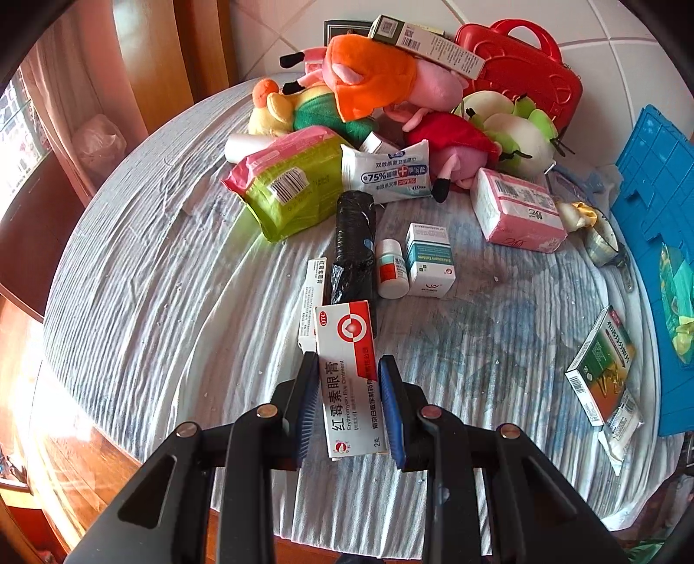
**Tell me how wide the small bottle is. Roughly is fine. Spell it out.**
Two centimetres

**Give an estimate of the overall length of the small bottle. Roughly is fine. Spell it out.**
Five centimetres

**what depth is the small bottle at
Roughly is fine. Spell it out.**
Twenty centimetres

